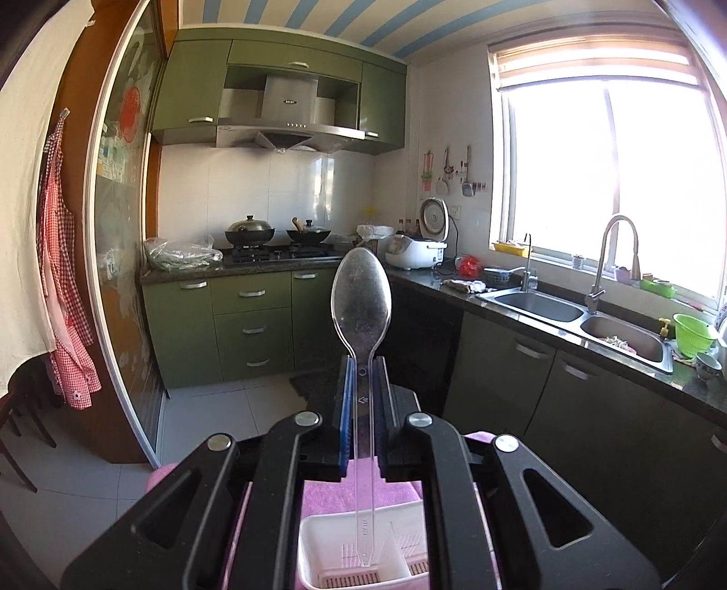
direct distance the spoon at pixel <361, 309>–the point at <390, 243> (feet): 4.8
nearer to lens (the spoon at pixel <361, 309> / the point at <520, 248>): spoon at pixel <361, 309>
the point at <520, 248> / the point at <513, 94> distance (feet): 3.3
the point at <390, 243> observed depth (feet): 5.1
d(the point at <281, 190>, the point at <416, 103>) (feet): 4.0
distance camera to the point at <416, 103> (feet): 5.6
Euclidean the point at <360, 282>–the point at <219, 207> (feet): 6.4
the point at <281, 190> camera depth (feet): 6.2
